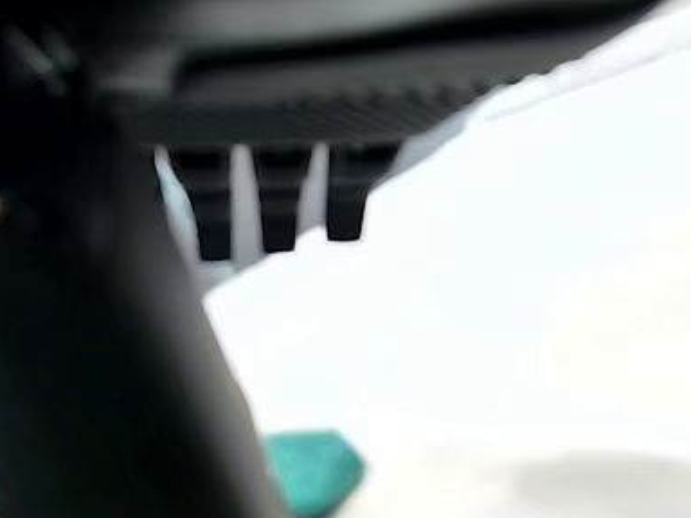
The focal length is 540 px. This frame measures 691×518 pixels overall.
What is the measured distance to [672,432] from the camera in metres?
0.22

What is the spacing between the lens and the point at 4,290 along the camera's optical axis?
4.6 cm

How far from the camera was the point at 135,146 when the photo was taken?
0.06 m

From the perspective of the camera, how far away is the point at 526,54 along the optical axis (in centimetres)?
6.4

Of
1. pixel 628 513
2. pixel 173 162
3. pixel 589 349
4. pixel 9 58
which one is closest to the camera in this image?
pixel 9 58

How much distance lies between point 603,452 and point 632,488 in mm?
26

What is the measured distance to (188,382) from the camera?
59 millimetres

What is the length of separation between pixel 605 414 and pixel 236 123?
0.23 metres

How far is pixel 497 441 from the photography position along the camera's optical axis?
27.1 centimetres

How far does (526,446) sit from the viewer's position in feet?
0.84

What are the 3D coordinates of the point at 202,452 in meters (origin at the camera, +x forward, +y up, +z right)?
(0.061, -0.022, -0.017)

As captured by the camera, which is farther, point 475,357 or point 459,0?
point 475,357

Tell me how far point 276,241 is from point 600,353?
0.21 meters

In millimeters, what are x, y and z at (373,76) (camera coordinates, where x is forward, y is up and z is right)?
(64, 21, 3)

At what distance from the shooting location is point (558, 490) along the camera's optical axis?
0.716 feet

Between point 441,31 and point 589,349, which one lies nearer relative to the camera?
point 441,31

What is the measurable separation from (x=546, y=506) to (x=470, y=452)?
6.1 cm

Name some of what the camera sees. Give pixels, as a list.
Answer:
- teal cloth (301,468)
